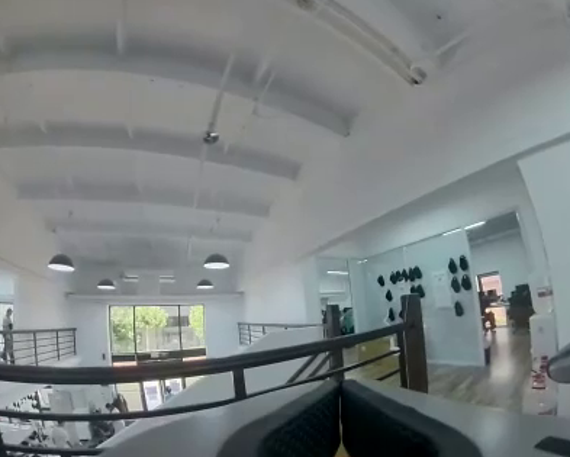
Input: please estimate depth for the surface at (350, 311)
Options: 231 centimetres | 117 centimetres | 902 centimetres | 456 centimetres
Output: 456 centimetres
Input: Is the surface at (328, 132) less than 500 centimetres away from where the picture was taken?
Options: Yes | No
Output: Yes
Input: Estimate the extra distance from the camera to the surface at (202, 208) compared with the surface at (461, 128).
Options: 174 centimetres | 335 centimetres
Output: 335 centimetres
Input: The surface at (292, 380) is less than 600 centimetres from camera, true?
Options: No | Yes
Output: Yes
